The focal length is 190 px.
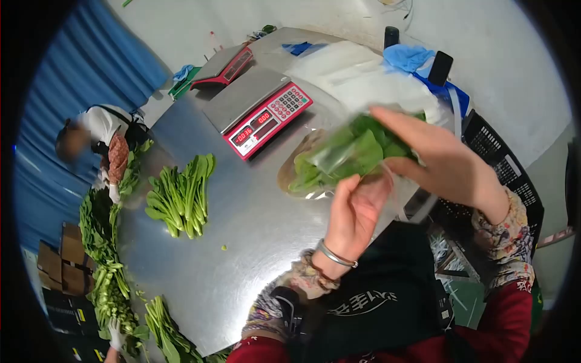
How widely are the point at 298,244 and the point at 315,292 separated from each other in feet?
0.646

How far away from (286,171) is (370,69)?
0.533 m

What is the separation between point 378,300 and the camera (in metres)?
0.249

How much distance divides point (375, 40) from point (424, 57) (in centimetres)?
27.9

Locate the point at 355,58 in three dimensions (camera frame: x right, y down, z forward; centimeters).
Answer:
(24.8, -52.9, 61.9)

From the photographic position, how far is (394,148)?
226 mm

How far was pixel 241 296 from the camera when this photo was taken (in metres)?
0.417

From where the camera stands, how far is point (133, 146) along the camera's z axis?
84.6cm

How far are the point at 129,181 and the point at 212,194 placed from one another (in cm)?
66.4

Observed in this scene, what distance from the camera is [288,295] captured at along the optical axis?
0.750 feet

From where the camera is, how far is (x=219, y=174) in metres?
0.600

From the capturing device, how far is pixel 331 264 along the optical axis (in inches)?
9.30

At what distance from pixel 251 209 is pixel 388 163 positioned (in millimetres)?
419

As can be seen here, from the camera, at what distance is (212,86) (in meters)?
0.880

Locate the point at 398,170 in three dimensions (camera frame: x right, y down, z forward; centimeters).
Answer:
(10.2, -1.4, 16.5)

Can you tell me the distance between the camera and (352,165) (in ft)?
0.799

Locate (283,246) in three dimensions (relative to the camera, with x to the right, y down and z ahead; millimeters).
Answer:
(-32, 158, 451)
